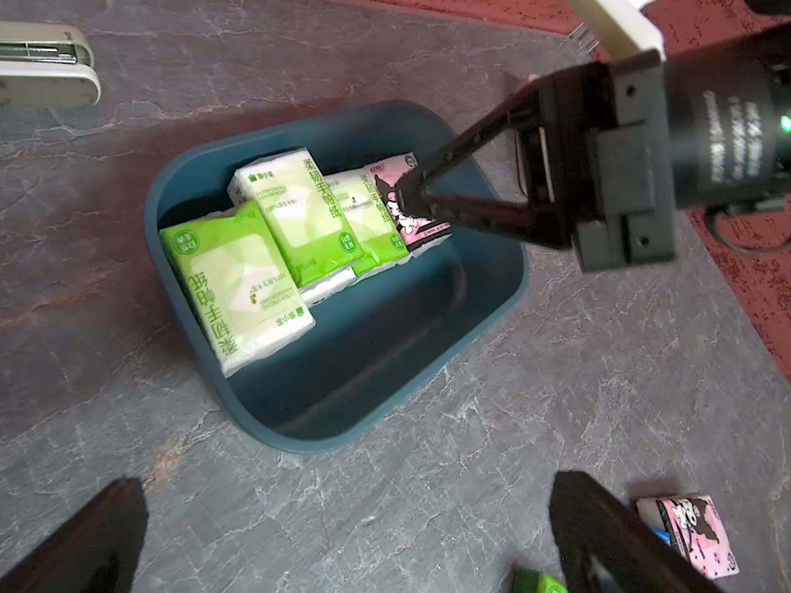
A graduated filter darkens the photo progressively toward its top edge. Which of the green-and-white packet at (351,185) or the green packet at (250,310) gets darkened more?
The green-and-white packet.

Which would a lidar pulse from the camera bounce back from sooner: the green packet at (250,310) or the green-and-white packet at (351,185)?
The green packet.

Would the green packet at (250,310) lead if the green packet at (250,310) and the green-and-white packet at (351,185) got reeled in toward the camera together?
Yes.

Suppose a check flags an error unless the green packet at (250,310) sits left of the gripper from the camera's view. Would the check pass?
Yes.

